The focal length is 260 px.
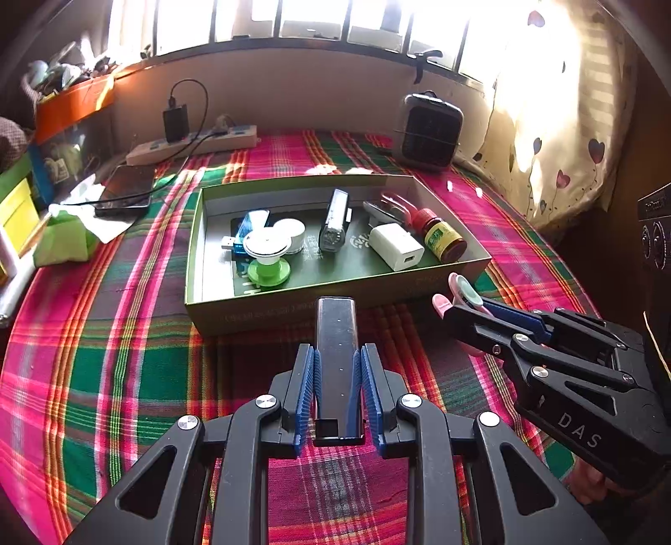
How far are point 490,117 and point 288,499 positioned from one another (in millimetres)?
750

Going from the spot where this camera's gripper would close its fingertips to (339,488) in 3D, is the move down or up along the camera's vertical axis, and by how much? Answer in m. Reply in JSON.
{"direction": "down", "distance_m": 0.074}

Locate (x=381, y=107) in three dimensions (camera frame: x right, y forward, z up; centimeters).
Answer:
(10.8, 48.3, 40.5)

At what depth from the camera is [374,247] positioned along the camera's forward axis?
0.231 metres

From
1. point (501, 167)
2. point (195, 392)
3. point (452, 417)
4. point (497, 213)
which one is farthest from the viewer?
point (501, 167)

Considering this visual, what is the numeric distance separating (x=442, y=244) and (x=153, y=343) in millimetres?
251

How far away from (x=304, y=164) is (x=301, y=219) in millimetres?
156

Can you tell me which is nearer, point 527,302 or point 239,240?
point 239,240

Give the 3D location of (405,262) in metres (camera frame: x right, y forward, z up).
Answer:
(0.062, 0.218, 0.019)

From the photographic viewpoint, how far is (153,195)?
26.6 cm

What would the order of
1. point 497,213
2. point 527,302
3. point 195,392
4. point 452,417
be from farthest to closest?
point 497,213 → point 527,302 → point 195,392 → point 452,417

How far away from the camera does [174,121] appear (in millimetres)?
325

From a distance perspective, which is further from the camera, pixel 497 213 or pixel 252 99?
pixel 252 99

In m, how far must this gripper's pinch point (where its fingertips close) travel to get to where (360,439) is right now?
0.049

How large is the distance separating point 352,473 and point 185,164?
0.445 m

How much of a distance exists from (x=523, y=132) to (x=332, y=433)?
0.697m

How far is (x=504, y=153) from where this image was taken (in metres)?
0.499

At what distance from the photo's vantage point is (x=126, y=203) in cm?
22.0

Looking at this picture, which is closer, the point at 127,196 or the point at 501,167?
the point at 127,196

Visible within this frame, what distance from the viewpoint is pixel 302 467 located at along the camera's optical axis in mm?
114

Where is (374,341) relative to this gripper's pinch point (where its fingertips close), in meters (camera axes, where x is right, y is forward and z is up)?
(0.028, 0.043, -0.004)

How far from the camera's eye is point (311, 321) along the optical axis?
178mm

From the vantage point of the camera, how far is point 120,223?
20.9cm

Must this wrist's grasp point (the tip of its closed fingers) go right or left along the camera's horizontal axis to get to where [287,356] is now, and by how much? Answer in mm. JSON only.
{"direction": "left", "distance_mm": 29}

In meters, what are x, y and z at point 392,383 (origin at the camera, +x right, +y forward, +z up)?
(0.022, 0.090, -0.037)

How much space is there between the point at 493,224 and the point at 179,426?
16.15 inches

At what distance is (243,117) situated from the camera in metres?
0.449
